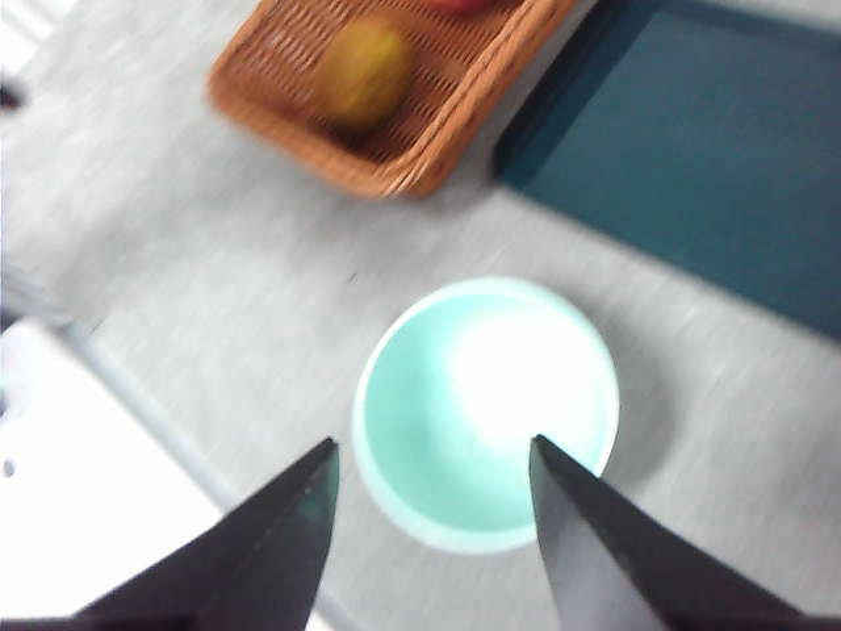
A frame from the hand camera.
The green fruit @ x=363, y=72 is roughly 56 mm across.
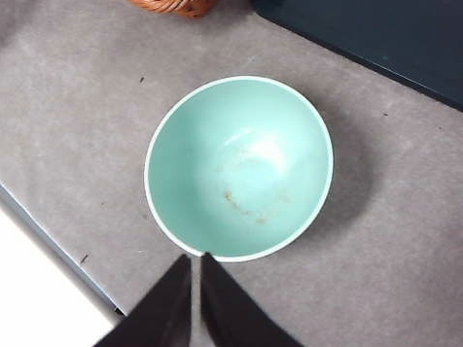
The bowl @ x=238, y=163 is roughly 119 mm across.
